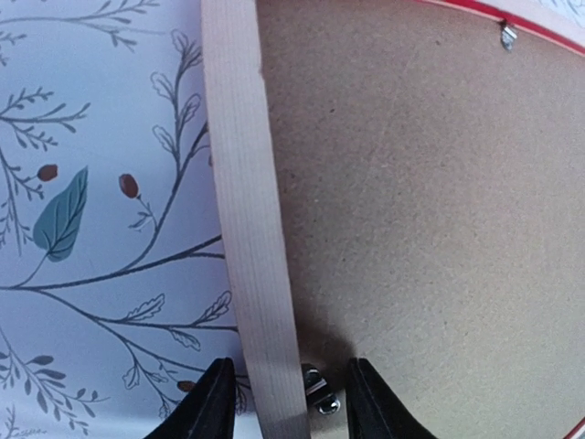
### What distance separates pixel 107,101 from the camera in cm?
8.4 centimeters

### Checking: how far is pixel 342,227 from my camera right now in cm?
9.7 centimeters

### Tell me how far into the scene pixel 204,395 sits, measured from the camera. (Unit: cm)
6.9 centimeters

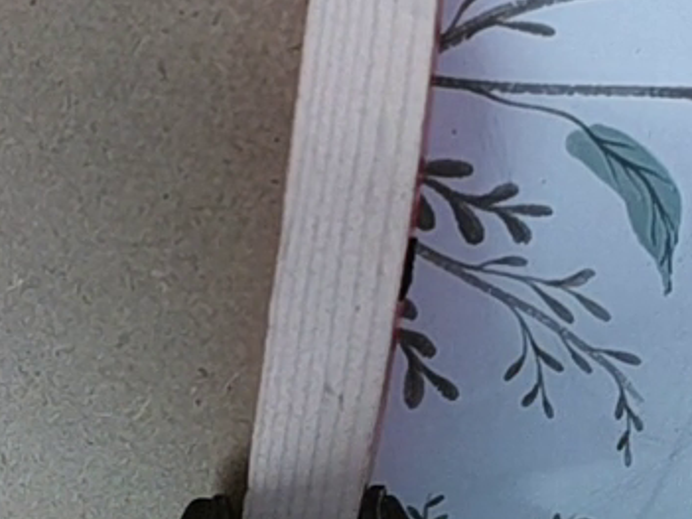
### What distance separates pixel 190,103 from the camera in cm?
9.7 centimeters

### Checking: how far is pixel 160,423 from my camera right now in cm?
10.5 centimeters

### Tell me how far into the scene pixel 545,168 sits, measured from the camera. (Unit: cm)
9.5 centimeters

